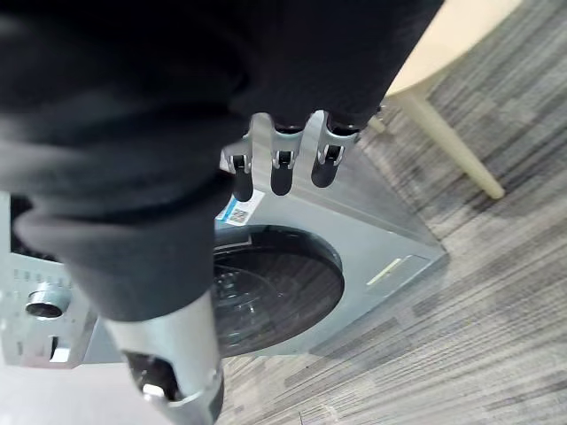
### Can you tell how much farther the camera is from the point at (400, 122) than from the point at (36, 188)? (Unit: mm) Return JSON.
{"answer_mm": 726}

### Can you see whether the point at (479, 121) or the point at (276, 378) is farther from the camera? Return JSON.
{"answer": "point at (276, 378)"}

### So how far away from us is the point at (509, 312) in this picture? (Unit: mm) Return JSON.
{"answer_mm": 510}

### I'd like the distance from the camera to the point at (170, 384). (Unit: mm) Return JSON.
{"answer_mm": 69}

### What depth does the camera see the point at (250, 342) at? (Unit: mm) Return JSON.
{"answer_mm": 625}

